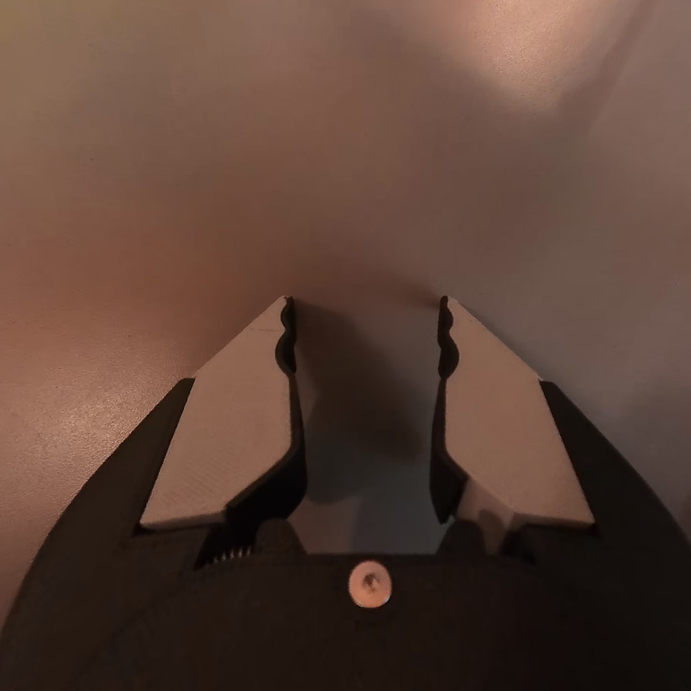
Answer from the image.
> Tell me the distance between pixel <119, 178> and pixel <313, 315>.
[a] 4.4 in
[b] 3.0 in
[a] 4.4 in
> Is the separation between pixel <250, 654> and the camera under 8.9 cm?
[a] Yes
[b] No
[a] Yes
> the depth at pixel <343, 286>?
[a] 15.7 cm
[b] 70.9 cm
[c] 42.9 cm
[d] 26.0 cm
[a] 15.7 cm
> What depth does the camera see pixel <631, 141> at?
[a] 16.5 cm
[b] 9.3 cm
[a] 16.5 cm
